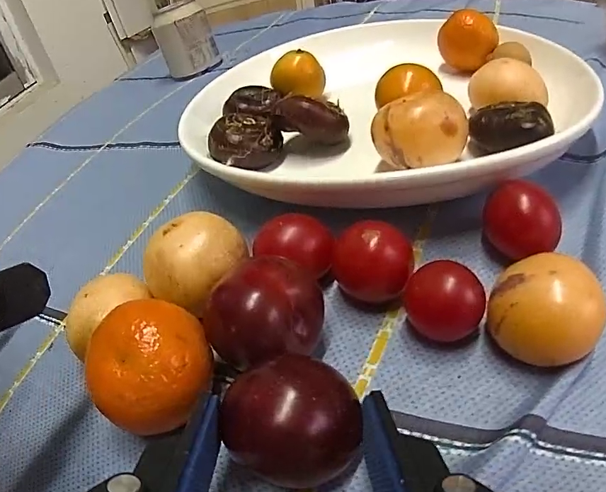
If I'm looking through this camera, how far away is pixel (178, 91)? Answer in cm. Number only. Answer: 44.3
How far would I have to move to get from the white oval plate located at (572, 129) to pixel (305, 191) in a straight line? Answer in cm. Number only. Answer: 11.7
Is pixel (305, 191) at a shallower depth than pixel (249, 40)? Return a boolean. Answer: true
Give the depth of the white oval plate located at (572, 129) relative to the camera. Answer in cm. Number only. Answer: 15.3
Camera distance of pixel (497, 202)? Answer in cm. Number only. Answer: 15.3
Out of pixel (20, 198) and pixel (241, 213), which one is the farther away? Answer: pixel (20, 198)
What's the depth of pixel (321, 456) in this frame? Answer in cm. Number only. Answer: 10.0
